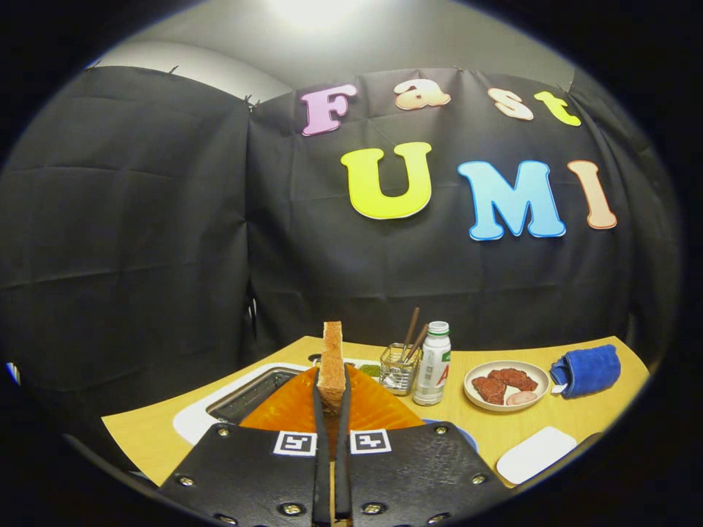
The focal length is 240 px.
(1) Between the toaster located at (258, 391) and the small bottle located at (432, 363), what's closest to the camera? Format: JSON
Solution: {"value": "toaster"}
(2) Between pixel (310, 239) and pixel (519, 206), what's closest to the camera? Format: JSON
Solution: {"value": "pixel (519, 206)"}
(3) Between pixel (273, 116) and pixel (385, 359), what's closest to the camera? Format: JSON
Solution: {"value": "pixel (385, 359)"}
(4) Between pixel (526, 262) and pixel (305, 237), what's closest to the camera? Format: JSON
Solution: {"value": "pixel (526, 262)"}
